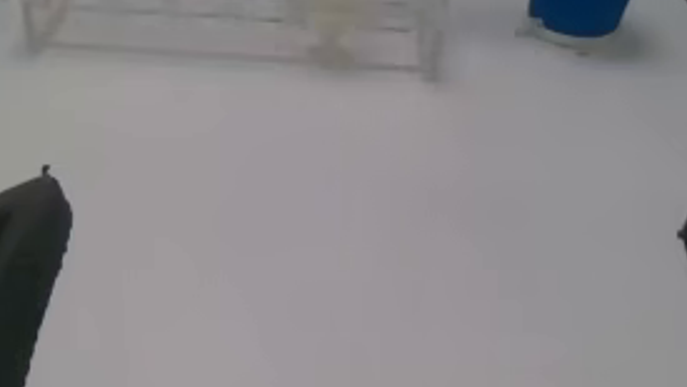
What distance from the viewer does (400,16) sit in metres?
0.514

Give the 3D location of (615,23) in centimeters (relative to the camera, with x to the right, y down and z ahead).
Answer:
(17.4, -10.8, 53.5)

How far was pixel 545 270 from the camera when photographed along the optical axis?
0.350 metres

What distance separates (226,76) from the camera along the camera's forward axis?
18.21 inches

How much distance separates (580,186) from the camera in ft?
1.323

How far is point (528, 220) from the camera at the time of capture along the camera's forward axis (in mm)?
377

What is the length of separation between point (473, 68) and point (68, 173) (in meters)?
0.245

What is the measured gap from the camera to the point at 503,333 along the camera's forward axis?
12.46 inches

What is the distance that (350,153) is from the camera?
0.409 metres

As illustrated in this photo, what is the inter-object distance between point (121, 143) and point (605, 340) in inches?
9.56

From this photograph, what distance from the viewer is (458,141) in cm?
42.6

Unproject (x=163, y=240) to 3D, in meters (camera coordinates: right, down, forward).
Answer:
(-0.077, 0.020, 0.344)

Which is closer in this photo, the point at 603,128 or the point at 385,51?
the point at 603,128

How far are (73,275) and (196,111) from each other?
0.137 metres

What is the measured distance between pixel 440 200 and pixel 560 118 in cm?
11.0

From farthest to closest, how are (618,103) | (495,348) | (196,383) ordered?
1. (618,103)
2. (495,348)
3. (196,383)

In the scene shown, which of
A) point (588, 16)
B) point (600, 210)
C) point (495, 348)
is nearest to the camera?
point (495, 348)

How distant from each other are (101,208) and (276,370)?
4.78 inches

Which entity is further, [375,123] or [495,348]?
[375,123]

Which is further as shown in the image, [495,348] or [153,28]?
[153,28]

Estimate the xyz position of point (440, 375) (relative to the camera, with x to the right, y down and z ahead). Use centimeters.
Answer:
(3.6, 6.7, 29.7)

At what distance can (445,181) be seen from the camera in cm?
39.8
